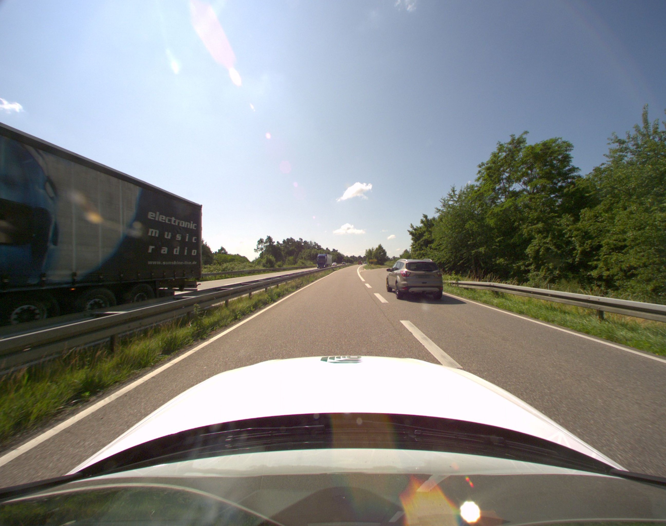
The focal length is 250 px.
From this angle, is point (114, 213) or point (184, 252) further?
point (184, 252)

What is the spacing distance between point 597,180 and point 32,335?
22569mm

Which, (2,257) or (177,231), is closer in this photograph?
(2,257)

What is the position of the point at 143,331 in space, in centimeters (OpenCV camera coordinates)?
(-400, 142, 514)

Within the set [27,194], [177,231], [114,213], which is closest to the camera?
[27,194]

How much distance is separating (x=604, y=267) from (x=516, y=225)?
26.6ft

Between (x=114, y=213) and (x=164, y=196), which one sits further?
(x=164, y=196)

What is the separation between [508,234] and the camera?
85.3ft

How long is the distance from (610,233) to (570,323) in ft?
44.8

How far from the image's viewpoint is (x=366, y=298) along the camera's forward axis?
35.4 feet

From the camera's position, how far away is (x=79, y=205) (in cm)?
557

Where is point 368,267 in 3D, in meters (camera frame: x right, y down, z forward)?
(7.15, 1.38, 57.18)

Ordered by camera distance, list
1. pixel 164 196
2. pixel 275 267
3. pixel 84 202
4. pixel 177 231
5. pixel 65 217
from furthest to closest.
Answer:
pixel 275 267
pixel 177 231
pixel 164 196
pixel 84 202
pixel 65 217

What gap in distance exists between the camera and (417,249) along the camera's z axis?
3366 centimetres

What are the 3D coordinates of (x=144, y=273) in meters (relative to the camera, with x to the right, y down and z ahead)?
(-5.72, 0.34, 7.39)

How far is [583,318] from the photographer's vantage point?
5979 millimetres

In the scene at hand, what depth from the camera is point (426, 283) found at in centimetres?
910

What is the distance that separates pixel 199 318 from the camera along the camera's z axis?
5.56 meters

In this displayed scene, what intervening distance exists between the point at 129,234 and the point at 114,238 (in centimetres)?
48

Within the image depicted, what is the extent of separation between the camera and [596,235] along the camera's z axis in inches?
602

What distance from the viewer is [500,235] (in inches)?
944

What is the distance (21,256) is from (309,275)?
693 inches

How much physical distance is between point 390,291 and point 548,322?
22.6 ft
